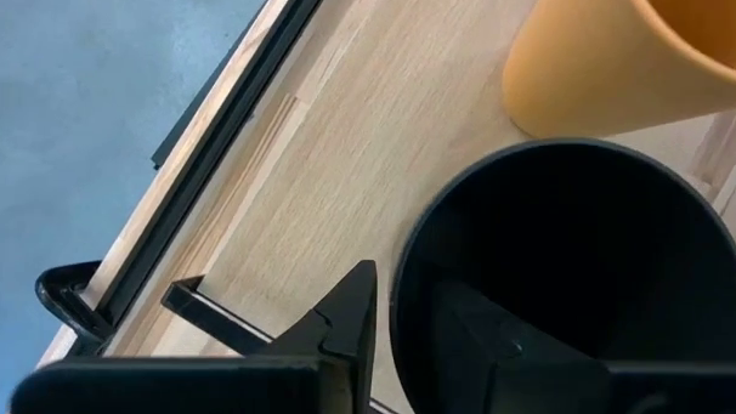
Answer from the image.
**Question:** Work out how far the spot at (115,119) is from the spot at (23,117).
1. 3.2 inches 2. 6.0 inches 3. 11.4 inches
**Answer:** 3

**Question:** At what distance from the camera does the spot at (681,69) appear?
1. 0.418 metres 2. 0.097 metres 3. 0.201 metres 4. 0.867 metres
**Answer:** 2

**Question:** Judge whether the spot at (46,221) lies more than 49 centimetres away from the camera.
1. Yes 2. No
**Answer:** 1

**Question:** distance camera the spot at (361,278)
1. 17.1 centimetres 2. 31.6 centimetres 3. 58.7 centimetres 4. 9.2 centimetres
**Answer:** 4

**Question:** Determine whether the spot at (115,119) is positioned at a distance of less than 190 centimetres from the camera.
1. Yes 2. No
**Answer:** 1

